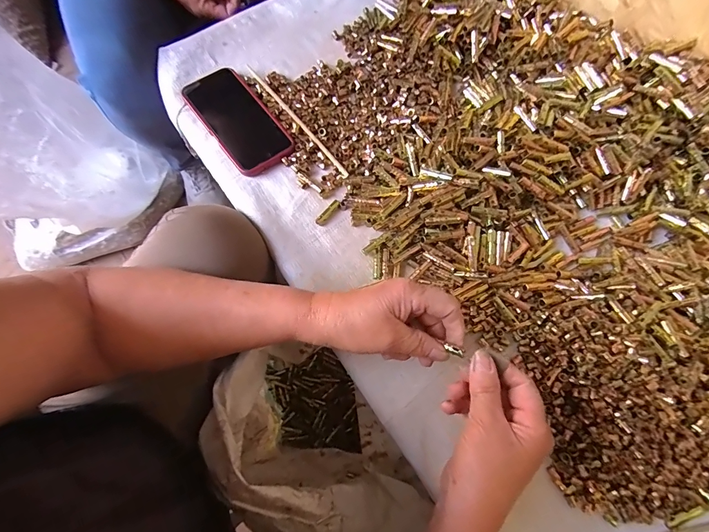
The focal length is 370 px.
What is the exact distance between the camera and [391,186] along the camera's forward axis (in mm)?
446

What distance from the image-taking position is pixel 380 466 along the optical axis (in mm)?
511

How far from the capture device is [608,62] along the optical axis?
0.454 metres

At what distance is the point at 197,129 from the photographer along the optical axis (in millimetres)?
485

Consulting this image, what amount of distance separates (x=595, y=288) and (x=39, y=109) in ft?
2.611

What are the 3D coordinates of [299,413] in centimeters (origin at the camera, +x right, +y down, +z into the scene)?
(-10.8, 29.0, 71.6)

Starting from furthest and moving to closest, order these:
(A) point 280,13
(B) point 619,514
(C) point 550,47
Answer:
(A) point 280,13 → (C) point 550,47 → (B) point 619,514

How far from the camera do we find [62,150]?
1.978 feet

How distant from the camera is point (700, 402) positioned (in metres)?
0.343

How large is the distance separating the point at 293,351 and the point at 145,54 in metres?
0.442

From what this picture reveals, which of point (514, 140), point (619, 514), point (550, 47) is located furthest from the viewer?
point (550, 47)

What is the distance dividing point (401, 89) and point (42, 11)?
3.336 ft

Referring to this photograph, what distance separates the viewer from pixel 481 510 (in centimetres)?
26.1

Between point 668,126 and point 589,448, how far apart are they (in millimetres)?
389

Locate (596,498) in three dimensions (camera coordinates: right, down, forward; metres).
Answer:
(0.236, 0.226, 0.352)

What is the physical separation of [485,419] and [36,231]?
3.044 feet

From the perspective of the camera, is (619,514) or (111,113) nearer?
(619,514)

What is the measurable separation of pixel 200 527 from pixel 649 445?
1.351 feet

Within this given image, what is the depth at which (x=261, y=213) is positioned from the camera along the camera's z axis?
44.2 centimetres

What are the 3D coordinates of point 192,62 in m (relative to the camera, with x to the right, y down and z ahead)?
(-0.220, -0.277, 0.501)

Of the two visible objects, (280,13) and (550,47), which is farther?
(280,13)

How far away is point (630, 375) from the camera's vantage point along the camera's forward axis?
1.157 feet

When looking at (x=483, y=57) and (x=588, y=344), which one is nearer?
(x=588, y=344)
